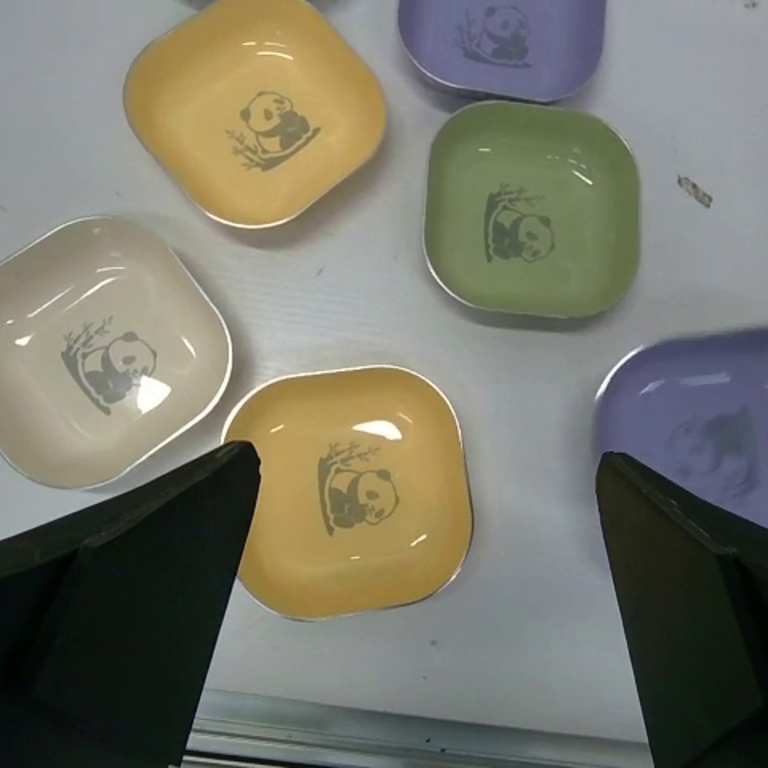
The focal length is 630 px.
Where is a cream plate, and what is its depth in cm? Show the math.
Location: (88, 351)
Opposite edges: (18, 253), (154, 449)
Size in pixels = sqrt((154 - 18)**2 + (449 - 253)**2) = 239 px
True size ~ 13.8 cm
Distance = focal length * true size / size in pixels = 630 * 13.8 / 239 = 36.4 cm
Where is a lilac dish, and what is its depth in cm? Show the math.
Location: (516, 48)
Opposite edges: (407, 51), (600, 51)
Size in pixels = 600 - 407 = 193 px
True size ~ 13.7 cm
Distance = focal length * true size / size in pixels = 630 * 13.7 / 193 = 44.7 cm
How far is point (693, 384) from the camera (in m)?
0.374
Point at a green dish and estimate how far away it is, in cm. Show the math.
Location: (533, 216)
Opposite edges: (428, 201), (638, 218)
Size in pixels = sqrt((638 - 428)**2 + (218 - 201)**2) = 211 px
True size ~ 14.3 cm
Distance = focal length * true size / size in pixels = 630 * 14.3 / 211 = 42.7 cm
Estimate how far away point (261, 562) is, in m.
0.377
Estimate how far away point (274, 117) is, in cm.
42.5
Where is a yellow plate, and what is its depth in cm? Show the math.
Location: (255, 104)
Opposite edges: (170, 173), (340, 37)
Size in pixels = sqrt((340 - 170)**2 + (173 - 37)**2) = 218 px
True size ~ 14.1 cm
Distance = focal length * true size / size in pixels = 630 * 14.1 / 218 = 40.7 cm
